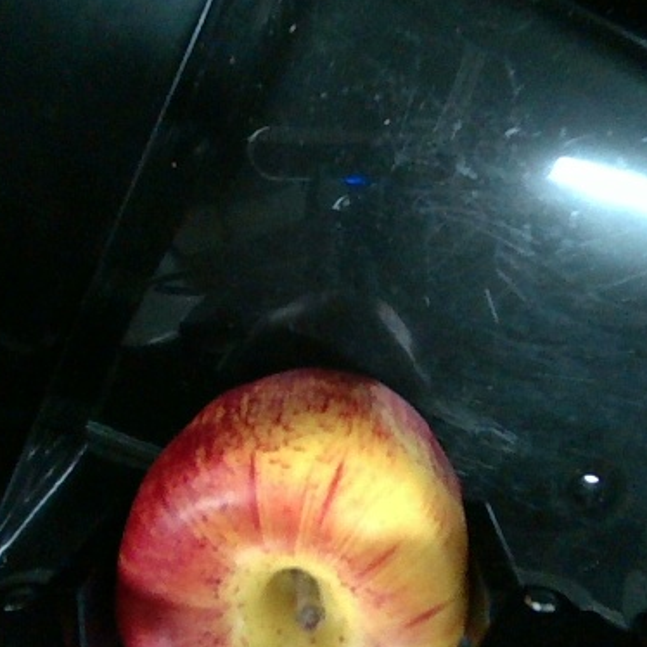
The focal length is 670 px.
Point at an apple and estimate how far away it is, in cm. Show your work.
Position in the image: (289, 564)
Edge pixels: (123, 540), (466, 540)
Size in pixels = 466 − 123 = 343 px
Real size ≈ 6.5 cm
Distance from the camera = focal length × real size / size in pixels = 670 × 6.5 / 343 = 12.7 cm
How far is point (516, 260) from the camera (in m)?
0.176
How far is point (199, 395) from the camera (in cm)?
18.7
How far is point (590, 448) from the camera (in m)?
0.186
